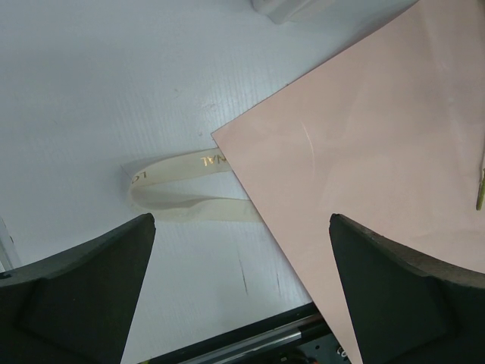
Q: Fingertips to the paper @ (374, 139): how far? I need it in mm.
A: 257
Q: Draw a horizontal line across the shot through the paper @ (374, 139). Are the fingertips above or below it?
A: below
